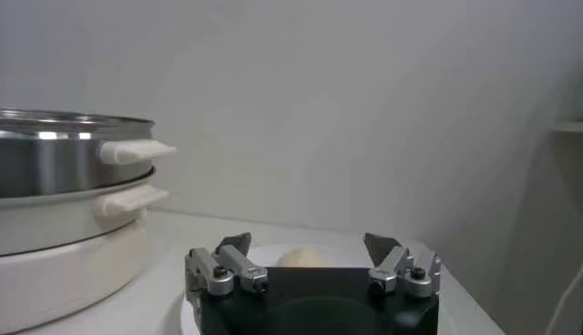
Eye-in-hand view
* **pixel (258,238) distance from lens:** 610 mm
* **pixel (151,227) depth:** 614 mm
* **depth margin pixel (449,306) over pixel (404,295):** 287 mm
